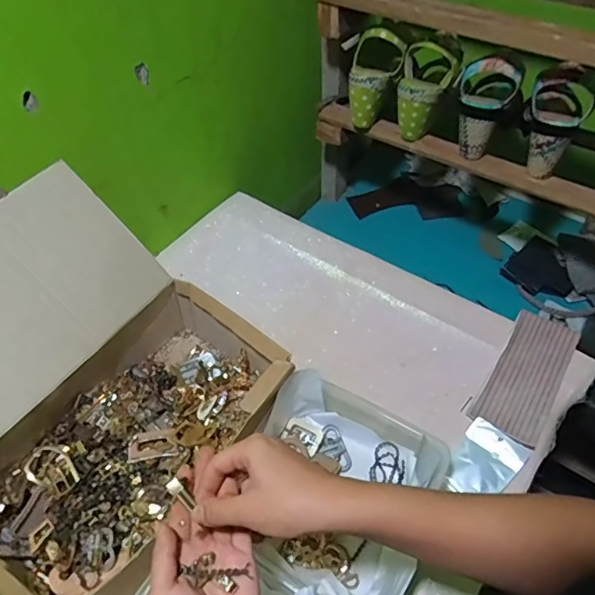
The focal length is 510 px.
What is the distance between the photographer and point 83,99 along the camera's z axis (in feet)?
2.021

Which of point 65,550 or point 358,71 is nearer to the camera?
point 65,550

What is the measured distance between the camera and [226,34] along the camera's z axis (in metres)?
0.754

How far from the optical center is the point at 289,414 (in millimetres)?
623

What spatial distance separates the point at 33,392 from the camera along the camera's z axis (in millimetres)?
541

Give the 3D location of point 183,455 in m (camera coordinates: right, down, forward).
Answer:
(-0.125, 0.174, 0.563)

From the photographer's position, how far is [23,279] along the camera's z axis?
562 mm

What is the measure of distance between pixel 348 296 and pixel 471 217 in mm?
513

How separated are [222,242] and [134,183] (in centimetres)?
17.3

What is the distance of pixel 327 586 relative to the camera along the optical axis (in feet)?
1.641

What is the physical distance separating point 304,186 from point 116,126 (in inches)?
18.74

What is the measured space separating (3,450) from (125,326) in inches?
7.07

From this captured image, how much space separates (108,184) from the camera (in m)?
0.706

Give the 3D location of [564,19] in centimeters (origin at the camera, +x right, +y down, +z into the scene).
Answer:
(40.4, -42.0, 77.3)

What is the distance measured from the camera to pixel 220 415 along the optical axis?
598mm

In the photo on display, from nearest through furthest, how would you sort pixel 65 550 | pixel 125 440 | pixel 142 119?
pixel 65 550, pixel 125 440, pixel 142 119

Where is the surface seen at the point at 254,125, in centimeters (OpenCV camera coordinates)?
(-7.5, -29.8, 88.4)

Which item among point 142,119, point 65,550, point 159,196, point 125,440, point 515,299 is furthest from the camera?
point 515,299

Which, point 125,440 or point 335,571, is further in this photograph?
point 125,440

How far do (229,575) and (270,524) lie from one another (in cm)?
6.2

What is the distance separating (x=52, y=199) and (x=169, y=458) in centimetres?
32.1

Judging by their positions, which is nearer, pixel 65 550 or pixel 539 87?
pixel 65 550

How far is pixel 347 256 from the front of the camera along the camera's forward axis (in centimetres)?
78.0
